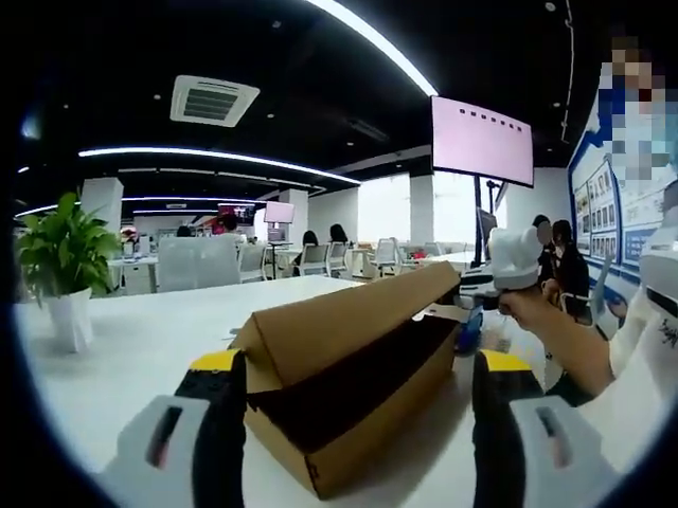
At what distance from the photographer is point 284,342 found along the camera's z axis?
3.54 inches

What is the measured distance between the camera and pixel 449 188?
4.435 metres

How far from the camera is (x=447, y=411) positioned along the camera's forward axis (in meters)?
0.219

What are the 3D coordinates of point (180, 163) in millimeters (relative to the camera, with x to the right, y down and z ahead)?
(-3709, -1976, 3308)

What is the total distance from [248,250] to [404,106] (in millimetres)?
2863

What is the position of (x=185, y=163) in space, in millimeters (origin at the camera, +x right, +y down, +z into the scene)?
(-3613, -1984, 3394)

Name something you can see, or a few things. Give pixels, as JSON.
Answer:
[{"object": "white table", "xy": [138, 339]}]

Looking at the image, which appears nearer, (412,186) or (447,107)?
(447,107)

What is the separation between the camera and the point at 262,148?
3568 mm

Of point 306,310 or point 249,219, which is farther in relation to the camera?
point 249,219

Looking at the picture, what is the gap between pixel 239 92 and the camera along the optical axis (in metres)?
1.579

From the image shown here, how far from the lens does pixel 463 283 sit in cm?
31.0

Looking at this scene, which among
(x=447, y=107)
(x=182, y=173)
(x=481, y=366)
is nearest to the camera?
(x=481, y=366)

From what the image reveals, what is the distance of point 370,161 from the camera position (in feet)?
15.539

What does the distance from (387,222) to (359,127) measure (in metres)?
2.636

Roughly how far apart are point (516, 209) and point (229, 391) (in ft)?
15.835

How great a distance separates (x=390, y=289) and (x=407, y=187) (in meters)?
5.346

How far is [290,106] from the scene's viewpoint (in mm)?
2426
